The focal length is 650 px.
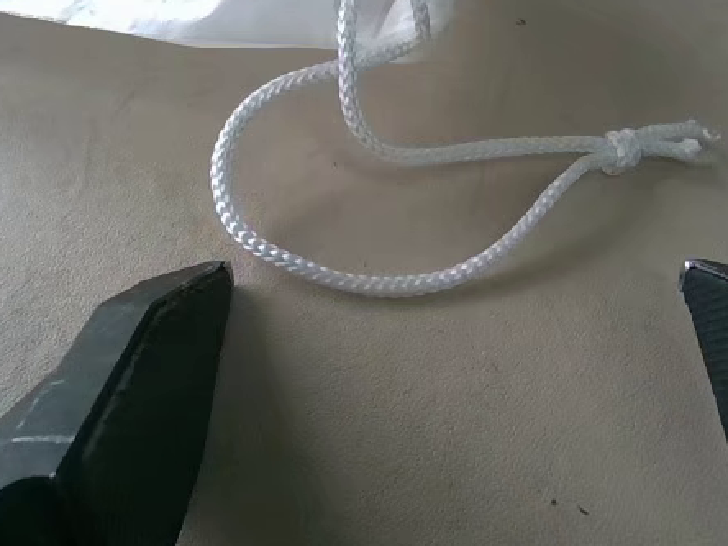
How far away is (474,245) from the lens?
0.346ft

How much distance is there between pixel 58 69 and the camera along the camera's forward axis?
11.6 centimetres

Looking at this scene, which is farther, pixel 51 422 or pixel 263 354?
pixel 263 354

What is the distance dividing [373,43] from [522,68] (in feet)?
0.10

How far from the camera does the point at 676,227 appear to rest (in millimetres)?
109

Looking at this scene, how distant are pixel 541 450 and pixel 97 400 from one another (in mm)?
58

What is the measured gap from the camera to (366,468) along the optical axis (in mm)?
88

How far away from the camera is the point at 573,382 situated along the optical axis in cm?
9.6

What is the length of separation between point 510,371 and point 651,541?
0.03 meters

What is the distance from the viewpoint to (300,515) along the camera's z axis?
0.278ft

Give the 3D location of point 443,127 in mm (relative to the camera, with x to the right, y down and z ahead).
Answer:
(14, -26, 115)

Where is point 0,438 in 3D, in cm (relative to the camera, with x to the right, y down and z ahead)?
(-3.5, 1.6, 6.4)

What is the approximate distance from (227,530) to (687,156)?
0.326 feet

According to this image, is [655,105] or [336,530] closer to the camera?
[336,530]

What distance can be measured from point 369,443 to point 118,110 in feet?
0.23

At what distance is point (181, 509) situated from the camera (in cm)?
7.9

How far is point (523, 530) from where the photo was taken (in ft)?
0.28

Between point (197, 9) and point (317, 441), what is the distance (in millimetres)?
72

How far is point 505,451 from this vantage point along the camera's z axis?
0.09 meters

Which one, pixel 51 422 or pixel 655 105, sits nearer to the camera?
pixel 51 422

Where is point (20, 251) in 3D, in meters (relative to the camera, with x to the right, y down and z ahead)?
(-0.052, -0.003, 0.099)
